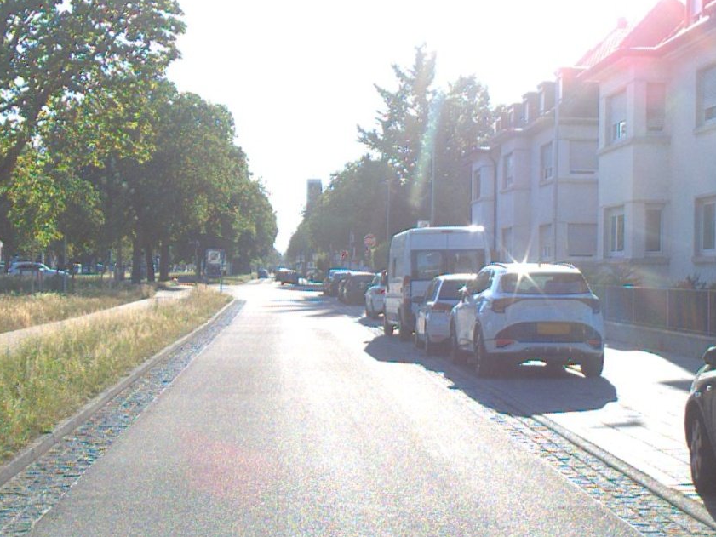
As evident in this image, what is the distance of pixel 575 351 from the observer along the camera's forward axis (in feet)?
65.7

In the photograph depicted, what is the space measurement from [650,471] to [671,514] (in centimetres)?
170

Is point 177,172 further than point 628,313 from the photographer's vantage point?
Yes

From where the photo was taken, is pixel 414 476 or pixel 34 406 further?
pixel 34 406

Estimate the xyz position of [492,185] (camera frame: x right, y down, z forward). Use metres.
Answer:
(6.50, -3.80, 66.59)

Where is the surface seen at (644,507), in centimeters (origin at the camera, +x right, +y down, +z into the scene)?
(196, 157, 950)

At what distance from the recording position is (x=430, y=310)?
25.9 meters

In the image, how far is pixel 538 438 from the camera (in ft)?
43.6

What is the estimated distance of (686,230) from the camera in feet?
116

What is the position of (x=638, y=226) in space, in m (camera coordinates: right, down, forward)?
(7.47, -1.06, 36.90)

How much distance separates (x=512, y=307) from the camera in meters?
20.1

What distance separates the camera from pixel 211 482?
10.0 m

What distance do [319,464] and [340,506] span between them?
1901 millimetres

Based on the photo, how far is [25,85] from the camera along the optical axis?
31927 millimetres

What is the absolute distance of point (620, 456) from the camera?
12065 millimetres

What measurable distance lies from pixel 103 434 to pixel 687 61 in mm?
25974

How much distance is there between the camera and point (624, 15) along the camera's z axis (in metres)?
65.0

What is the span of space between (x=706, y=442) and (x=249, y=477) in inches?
131

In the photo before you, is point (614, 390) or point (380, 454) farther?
point (614, 390)

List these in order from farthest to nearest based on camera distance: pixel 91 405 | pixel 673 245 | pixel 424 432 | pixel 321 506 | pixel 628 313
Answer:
pixel 673 245
pixel 628 313
pixel 91 405
pixel 424 432
pixel 321 506

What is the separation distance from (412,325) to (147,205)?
4493cm

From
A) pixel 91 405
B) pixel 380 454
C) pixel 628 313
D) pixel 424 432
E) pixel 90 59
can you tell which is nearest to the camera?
pixel 380 454

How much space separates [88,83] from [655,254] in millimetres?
15562
